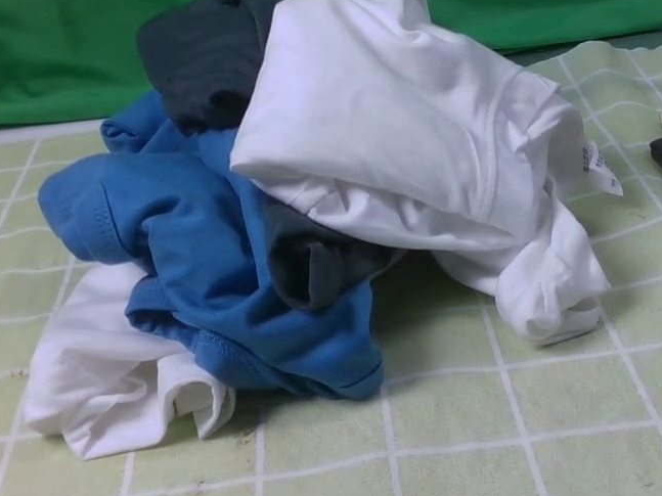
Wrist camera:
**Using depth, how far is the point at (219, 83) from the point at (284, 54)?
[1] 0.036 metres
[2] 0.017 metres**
[1] 0.036 metres

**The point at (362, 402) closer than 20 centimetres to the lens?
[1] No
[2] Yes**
[1] No

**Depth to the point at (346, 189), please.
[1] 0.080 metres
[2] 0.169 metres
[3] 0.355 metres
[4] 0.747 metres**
[3] 0.355 metres

